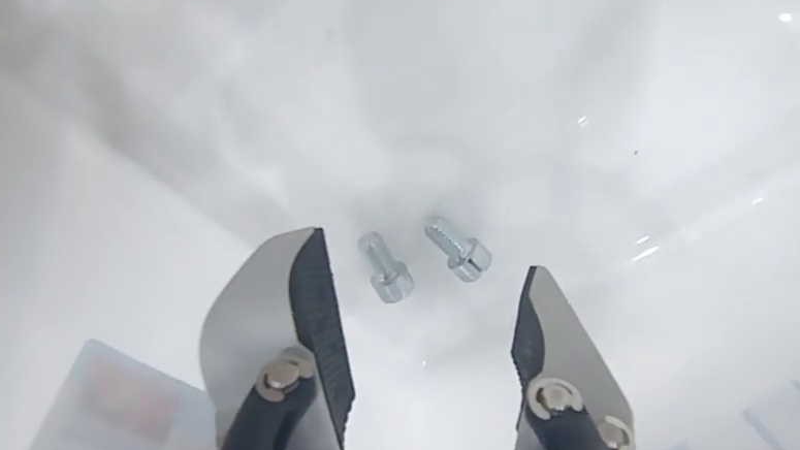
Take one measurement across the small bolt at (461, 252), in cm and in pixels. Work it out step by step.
Actual size ≈ 2.6 cm
Opposite edges: (428, 219), (482, 273)
Size in pixels = √((482 − 428)² + (273 − 219)²) = 76 px
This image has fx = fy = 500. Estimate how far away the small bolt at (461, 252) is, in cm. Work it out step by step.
Depth = focal length × actual size ÷ size in pixels = 500 × 2.6 ÷ 76 = 17.1 cm
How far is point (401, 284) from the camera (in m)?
0.165
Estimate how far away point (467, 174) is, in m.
0.146
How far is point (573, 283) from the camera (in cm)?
17.9
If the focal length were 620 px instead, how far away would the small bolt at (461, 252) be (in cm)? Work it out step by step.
Depth = focal length × actual size ÷ size in pixels = 620 × 2.6 ÷ 76 = 21.2 cm
